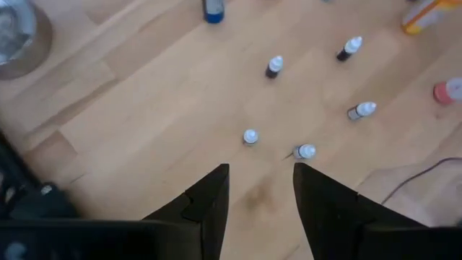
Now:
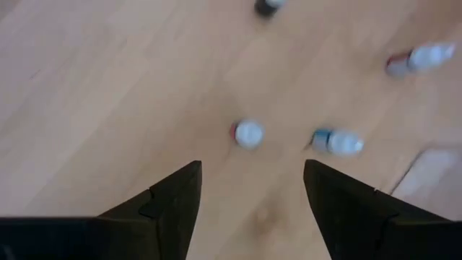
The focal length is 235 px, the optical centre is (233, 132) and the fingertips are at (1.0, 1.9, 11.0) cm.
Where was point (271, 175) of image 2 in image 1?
[264, 168]
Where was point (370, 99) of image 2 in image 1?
[334, 132]
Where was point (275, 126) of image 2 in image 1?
[269, 137]
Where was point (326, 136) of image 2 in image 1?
[299, 147]
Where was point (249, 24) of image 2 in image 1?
[260, 82]
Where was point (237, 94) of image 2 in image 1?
[248, 117]
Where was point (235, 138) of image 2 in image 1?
[243, 141]
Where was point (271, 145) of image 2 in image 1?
[265, 149]
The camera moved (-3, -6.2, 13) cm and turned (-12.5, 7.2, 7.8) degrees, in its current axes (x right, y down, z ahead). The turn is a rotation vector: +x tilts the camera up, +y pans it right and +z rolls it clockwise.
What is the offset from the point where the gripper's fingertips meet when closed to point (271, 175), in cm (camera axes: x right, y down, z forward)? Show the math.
Match in image 1: (264, 168)
Lens distortion: small
Corrected for the turn = (264, 168) rotated by (12.5, -7.2, -7.8) degrees = (235, 114)
Shift in y = 114 − 175 = -61 px
Pixels from centre = 114 − 132 = -18 px
Depth = (focal length × move down − pixels from centre × move ahead) / shift = (235 × (-6.2) − (-18) × 13) / (-61) = (-1457 − (-234)) / (-61) = -1223 / (-61) = 20.0 cm
Right of the camera = (x − centre x) × depth / focal length = (271 − 233) × 20.0 / 235 = 3.2 cm
Down from the camera = (y − centre y) × depth / focal length = (175 − 132) × 20.0 / 235 = 3.7 cm
Offset = (right, down, depth) − fingertips = (3.2, 3.7, 20.0) − (1.0, 1.9, 11.0) = (2.2, 1.8, 9.0) cm
If I closed now, would that point be between the fingertips? no
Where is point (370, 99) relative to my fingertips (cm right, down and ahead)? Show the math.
Match in image 1: (334, 132)
Lens distortion: small
Corrected for the turn = (334, 132) rotated by (12.5, -7.2, -7.8) degrees = (299, 69)
Shift in x = 299 − 370 = -71 px
Pixels from centre = 299 − 233 = 66 px
Depth = (focal length × move right − pixels from centre × move ahead) / shift = (235 × (-3) − 66 × 13) / (-71) = (-705 − 858) / (-71) = -1563 / (-71) = 22.0 cm
Right of the camera ≈ 13.0 cm
Down from the camera ≈ -3.2 cm
Offset = (right, down, depth) − fingertips = (13.0, -3.2, 22.0) − (1.0, 1.9, 11.0) = (12.0, -5.1, 11.0) cm
If I closed now, would that point be between the fingertips? no
